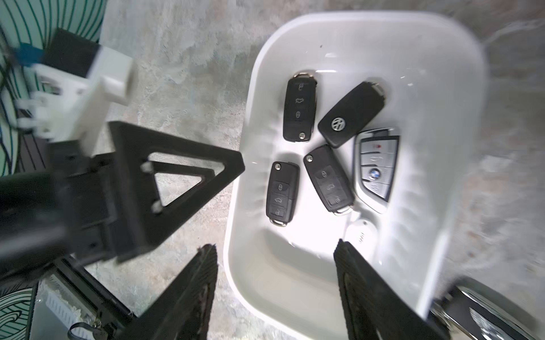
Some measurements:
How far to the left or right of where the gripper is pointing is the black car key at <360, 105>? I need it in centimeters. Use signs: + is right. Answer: 8.1
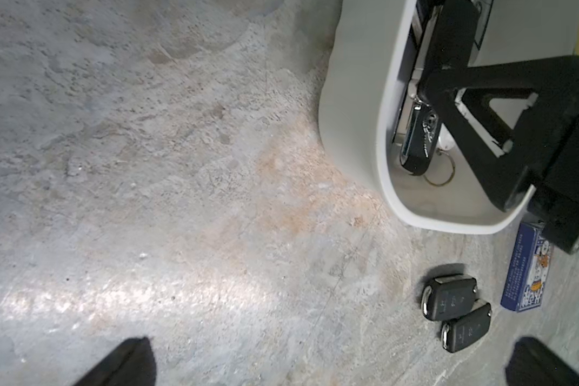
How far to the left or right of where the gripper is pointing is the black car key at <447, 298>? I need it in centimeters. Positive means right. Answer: 10.0
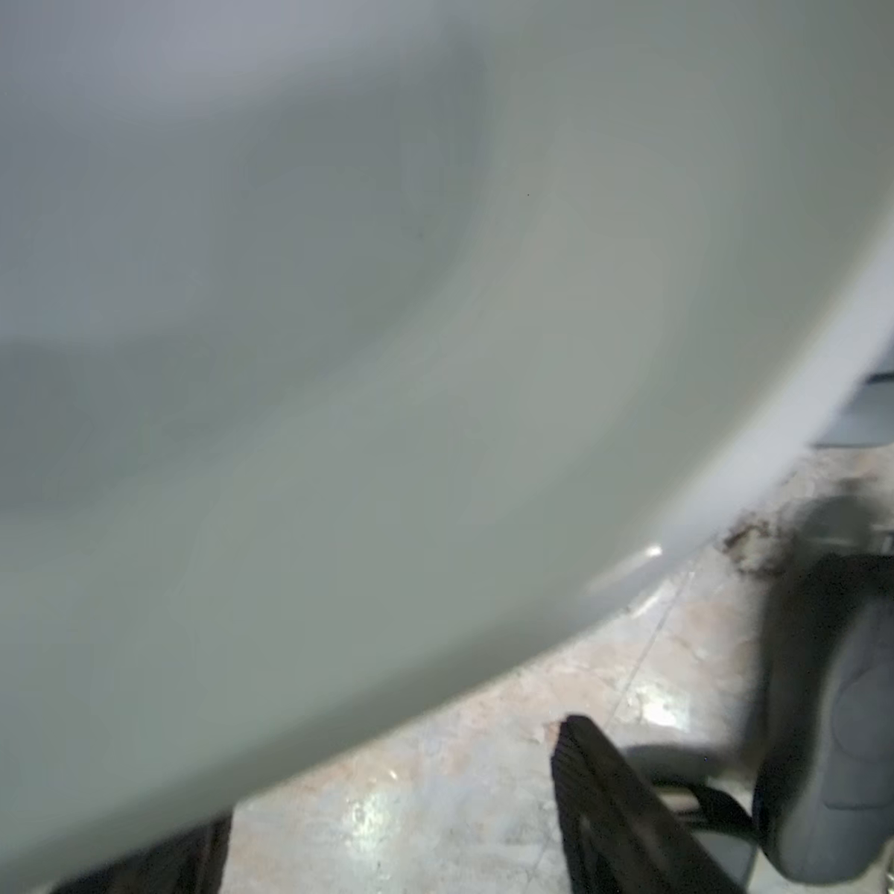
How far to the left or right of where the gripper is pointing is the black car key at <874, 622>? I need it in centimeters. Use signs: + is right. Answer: 9.5
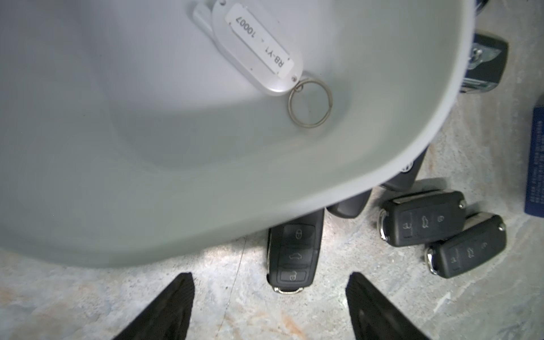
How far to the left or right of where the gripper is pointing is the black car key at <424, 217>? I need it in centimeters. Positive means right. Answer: 11.0
